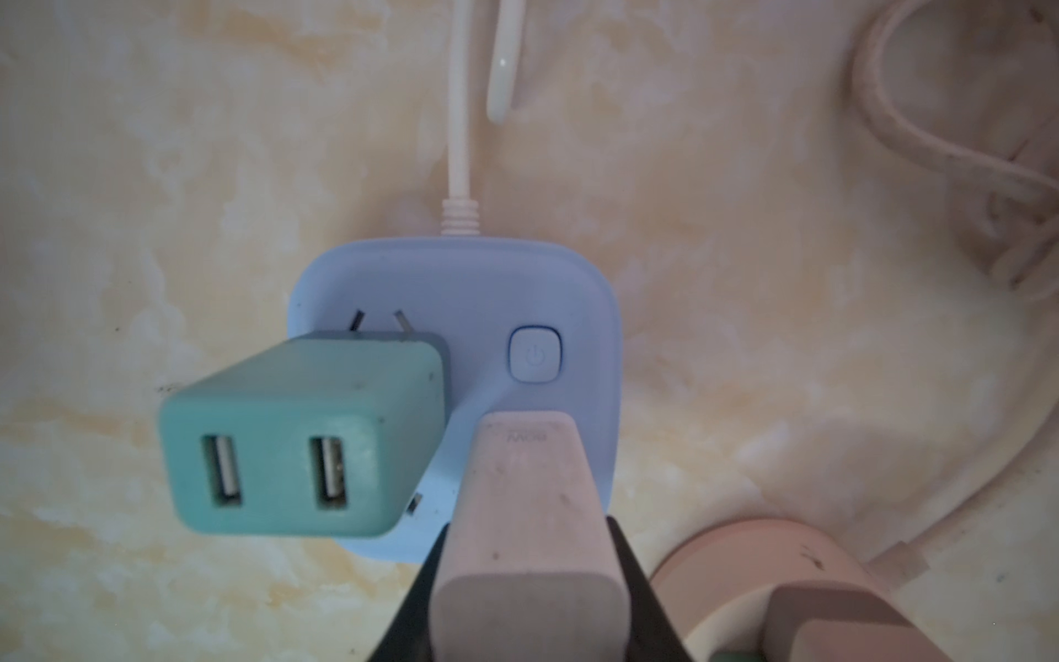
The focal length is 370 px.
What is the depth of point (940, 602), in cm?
15.8
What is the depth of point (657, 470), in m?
0.141
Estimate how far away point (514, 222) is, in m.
0.118
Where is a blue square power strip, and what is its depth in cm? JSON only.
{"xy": [459, 288], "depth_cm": 9.3}
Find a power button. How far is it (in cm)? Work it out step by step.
Position in the image: (533, 354)
Edge pixels: (509, 354), (560, 355)
Size in the image = √((560 − 509)² + (355 − 354)²) = 51 px
Real size ≈ 1.3 cm
Depth = focal length × real size / size in the image = 370 × 1.3 / 51 = 9.4 cm
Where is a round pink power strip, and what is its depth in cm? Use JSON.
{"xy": [745, 550], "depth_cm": 13.7}
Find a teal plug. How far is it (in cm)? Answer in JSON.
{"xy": [299, 437], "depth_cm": 6.2}
